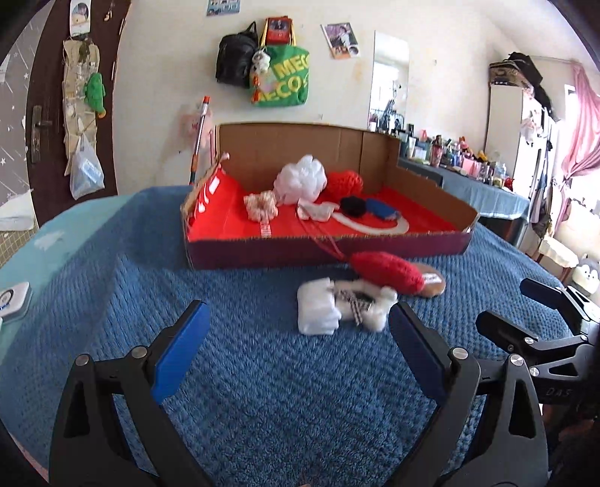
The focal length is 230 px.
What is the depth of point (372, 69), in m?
1.182
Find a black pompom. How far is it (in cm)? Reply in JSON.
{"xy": [353, 206], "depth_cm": 35.5}
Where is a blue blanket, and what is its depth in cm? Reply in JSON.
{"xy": [272, 405], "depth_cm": 10.6}
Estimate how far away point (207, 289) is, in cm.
19.2
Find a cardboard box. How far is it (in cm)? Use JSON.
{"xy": [261, 149], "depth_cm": 40.8}
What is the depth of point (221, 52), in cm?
85.8
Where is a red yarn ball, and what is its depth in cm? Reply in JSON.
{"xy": [382, 269], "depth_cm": 19.5}
